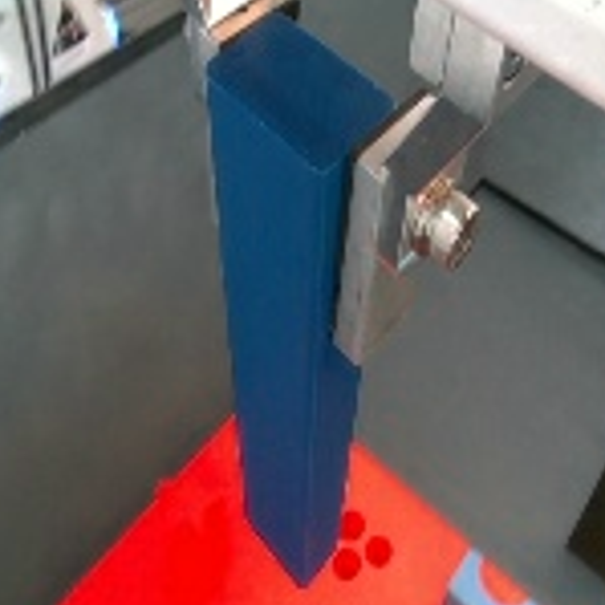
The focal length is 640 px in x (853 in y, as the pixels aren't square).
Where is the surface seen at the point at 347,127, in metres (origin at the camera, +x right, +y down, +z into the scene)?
(0.008, -0.024, 0.123)

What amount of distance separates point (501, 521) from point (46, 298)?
12.80 inches

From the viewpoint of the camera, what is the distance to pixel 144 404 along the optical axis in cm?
42.5

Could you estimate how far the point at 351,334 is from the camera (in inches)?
5.53

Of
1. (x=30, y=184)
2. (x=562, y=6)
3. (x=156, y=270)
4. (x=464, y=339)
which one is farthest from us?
(x=464, y=339)

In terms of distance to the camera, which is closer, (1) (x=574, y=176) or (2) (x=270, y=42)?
(2) (x=270, y=42)

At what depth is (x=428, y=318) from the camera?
0.55 metres

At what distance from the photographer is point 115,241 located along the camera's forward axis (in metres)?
0.42

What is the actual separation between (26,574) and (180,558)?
116 mm

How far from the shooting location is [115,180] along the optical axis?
427 millimetres

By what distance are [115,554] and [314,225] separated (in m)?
0.29

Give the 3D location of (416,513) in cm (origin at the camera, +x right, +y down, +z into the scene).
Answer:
(6.9, 9.7, 38.5)

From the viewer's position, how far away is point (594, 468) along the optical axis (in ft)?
1.54

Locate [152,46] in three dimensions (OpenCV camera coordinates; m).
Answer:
(-0.110, -0.140, 0.474)

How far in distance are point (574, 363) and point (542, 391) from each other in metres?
0.04

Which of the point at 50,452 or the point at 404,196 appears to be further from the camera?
the point at 50,452

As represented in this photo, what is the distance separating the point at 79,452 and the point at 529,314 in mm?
378

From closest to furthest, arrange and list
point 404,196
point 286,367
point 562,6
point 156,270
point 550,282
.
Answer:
1. point 562,6
2. point 404,196
3. point 286,367
4. point 156,270
5. point 550,282

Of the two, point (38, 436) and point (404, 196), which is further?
point (38, 436)

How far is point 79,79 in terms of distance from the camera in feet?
1.49

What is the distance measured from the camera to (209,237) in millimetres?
464

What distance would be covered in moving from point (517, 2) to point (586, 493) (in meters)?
0.44

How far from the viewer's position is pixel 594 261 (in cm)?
59.6
